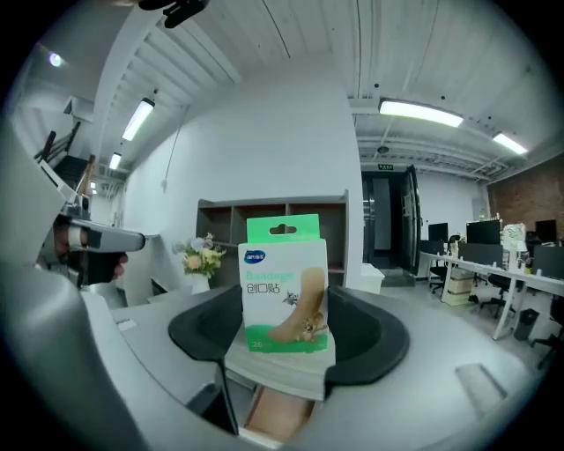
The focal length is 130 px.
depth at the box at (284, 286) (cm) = 9.1
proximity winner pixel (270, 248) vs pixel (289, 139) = pixel (270, 248)
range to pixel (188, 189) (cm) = 91.9
